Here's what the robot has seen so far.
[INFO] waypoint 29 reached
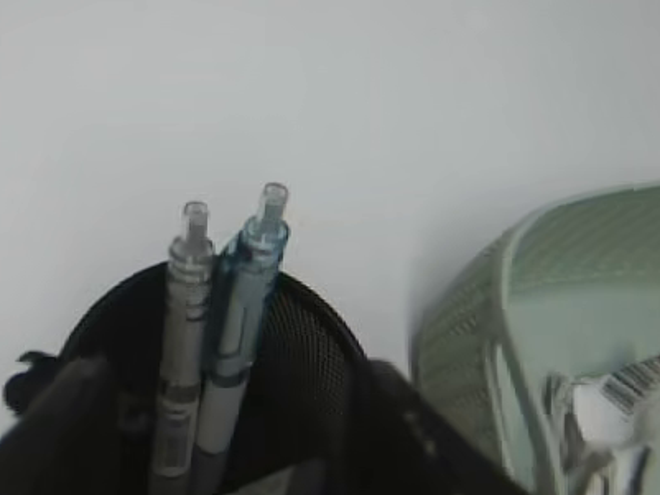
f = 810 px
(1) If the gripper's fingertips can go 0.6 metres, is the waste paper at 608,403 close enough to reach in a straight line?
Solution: Yes
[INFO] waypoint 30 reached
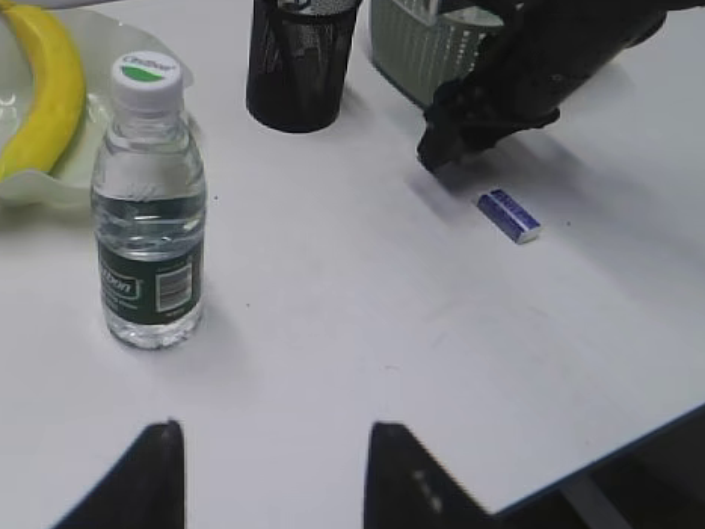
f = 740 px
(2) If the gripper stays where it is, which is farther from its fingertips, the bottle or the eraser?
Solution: The eraser
